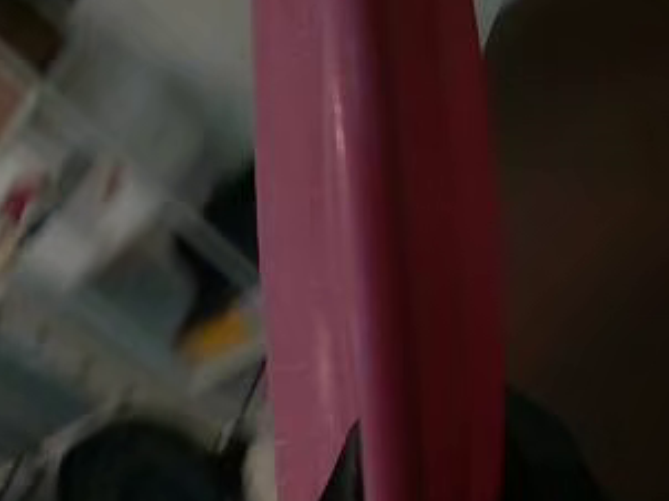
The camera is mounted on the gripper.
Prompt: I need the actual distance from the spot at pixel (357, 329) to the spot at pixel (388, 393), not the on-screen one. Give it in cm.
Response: My estimate is 0.5 cm.

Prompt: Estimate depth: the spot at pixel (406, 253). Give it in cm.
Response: 6.2 cm from the camera.

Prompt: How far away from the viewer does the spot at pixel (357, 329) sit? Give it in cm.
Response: The depth is 6.1 cm.

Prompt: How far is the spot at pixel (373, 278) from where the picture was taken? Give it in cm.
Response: Its depth is about 6.1 cm.

